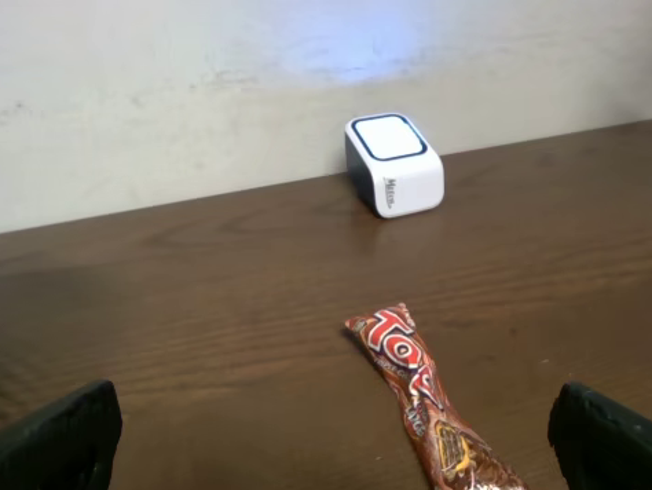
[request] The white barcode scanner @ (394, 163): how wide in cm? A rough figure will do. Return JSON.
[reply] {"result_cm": 11}
